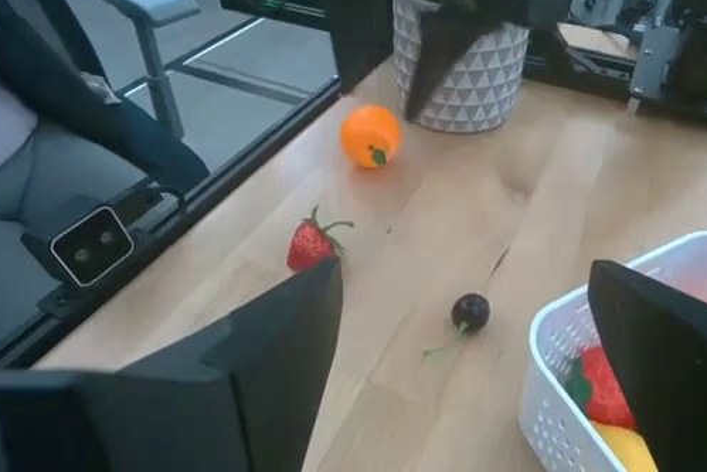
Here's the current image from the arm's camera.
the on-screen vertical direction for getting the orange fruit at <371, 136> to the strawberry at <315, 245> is down
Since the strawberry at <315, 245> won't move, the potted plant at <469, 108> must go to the left in the image to meet it.
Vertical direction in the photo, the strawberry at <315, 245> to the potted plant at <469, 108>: up.
